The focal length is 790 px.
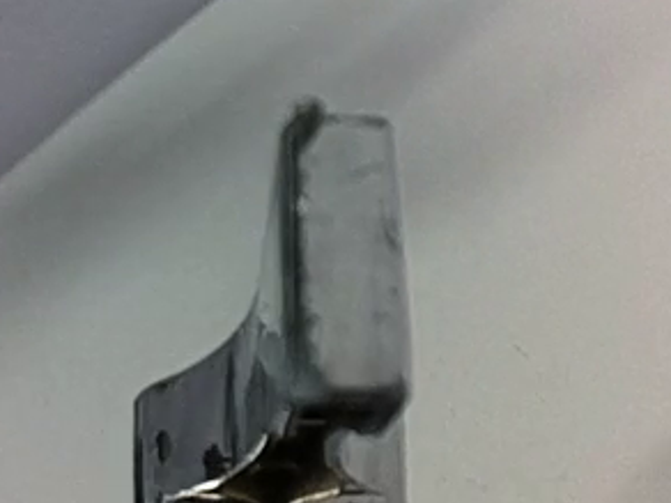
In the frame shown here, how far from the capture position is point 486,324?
0.32 metres

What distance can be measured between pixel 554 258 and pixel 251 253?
6.20 inches

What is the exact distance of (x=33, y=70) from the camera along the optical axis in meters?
0.56

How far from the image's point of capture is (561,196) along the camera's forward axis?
34.1cm

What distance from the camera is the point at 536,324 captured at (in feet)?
1.02

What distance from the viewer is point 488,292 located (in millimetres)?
330

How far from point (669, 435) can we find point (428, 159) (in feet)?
0.61

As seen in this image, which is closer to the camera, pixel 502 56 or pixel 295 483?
pixel 295 483

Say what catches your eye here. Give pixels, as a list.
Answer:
- shiny silver water faucet [322, 311]

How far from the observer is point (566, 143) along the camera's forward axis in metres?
0.36

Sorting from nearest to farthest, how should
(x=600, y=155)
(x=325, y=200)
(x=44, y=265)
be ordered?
(x=325, y=200)
(x=600, y=155)
(x=44, y=265)

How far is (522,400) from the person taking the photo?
0.29m

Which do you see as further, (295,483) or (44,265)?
(44,265)

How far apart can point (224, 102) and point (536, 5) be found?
0.672ft

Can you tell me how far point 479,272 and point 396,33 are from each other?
0.622ft

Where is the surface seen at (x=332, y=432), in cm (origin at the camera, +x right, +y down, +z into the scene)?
(0.0, 1.6, 7.1)

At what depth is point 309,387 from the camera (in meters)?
0.07

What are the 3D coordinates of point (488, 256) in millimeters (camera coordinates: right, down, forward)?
(66, 2, 340)
